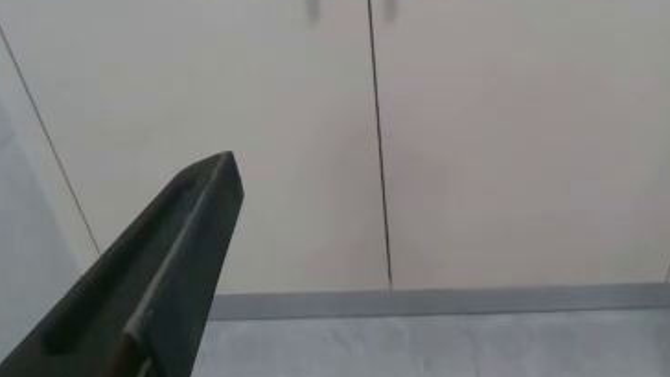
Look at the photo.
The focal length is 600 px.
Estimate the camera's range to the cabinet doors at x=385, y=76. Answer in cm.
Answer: 69.8 cm
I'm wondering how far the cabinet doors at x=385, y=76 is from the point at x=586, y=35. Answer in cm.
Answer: 22.9 cm
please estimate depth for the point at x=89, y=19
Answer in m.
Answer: 0.699 m
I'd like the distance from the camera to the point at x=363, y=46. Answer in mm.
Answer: 679 mm
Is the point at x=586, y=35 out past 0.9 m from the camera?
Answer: No
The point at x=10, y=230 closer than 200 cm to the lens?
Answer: Yes
